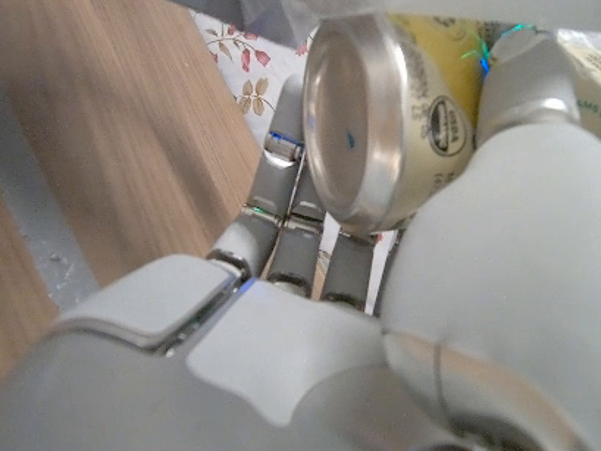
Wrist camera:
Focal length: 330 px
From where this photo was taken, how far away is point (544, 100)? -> 6.6 centimeters.
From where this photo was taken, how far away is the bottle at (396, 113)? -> 8.0 centimeters.
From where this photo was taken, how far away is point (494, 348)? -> 4.5 centimeters.
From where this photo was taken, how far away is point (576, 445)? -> 3.6 centimeters.
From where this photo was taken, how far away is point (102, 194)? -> 19.0 centimeters.
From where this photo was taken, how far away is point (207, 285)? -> 7.9 centimeters.
